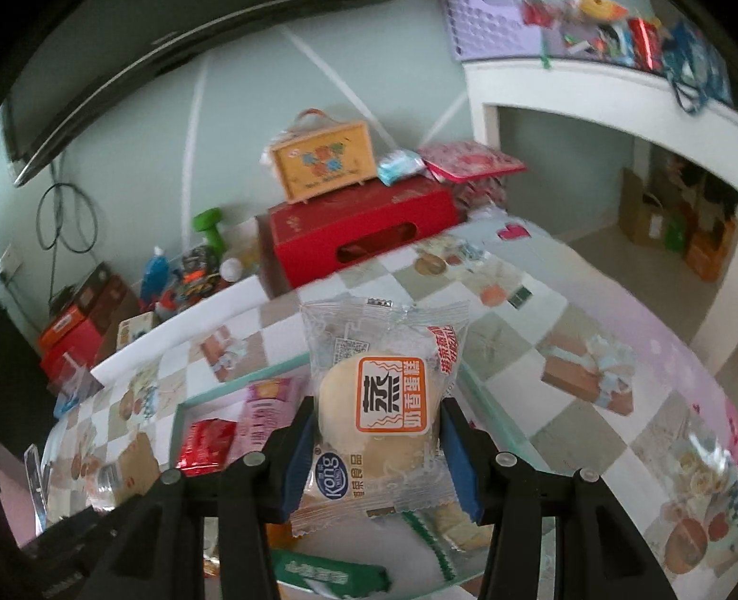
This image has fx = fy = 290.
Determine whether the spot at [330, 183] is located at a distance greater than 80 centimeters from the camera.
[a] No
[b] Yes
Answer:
[a]
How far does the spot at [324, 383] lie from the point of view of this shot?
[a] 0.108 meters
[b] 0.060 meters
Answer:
[a]
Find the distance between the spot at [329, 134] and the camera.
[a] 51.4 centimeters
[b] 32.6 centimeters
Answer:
[a]
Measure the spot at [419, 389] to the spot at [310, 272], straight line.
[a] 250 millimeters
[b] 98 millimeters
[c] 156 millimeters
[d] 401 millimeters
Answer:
[d]
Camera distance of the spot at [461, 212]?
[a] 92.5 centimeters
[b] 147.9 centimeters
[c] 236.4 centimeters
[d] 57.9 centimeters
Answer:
[d]
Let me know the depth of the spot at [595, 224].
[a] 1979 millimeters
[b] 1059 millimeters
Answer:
[b]
